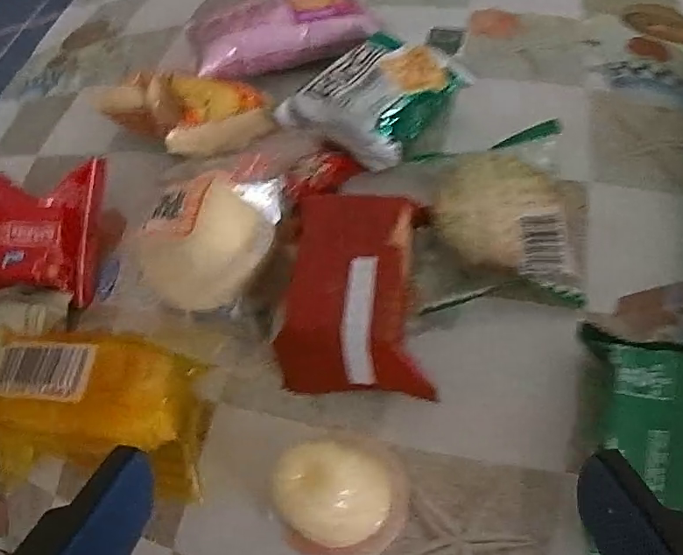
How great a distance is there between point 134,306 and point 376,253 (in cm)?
11.9

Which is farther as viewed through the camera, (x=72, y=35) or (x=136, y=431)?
(x=72, y=35)

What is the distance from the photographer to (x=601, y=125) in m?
0.23

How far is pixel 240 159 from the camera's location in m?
0.21

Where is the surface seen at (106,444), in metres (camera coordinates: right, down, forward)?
(-0.082, 0.057, 0.168)

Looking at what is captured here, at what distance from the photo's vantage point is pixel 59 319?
0.23 meters

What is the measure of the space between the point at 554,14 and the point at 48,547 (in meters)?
0.33

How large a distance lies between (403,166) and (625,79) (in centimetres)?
12.8

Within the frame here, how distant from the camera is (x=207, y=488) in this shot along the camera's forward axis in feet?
0.61

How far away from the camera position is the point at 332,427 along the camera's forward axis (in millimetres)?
189

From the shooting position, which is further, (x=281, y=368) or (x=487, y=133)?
(x=487, y=133)

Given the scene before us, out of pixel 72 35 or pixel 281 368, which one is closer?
pixel 281 368

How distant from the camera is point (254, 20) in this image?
0.838ft

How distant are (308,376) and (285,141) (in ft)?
0.39

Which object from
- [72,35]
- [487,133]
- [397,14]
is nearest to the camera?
[487,133]

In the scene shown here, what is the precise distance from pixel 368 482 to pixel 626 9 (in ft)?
0.97

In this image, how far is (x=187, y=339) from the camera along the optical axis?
22.1cm

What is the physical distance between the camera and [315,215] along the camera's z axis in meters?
0.20

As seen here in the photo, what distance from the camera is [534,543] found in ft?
0.50

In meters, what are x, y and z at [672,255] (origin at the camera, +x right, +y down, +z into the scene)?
(0.133, -0.010, 0.188)

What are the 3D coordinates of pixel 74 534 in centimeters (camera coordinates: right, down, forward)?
(-4.4, 4.1, 7.2)

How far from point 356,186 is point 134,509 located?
17.5 cm

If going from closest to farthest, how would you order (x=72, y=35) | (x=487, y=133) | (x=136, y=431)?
(x=136, y=431), (x=487, y=133), (x=72, y=35)
